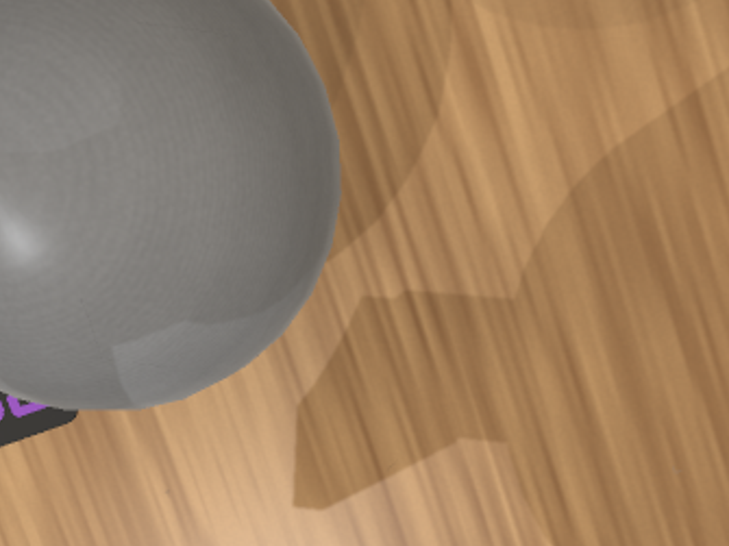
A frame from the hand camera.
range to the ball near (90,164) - 4.6 inches
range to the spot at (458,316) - 7.0 inches
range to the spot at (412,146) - 6.9 inches
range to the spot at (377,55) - 6.9 inches
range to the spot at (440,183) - 6.9 inches
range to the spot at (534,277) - 6.8 inches
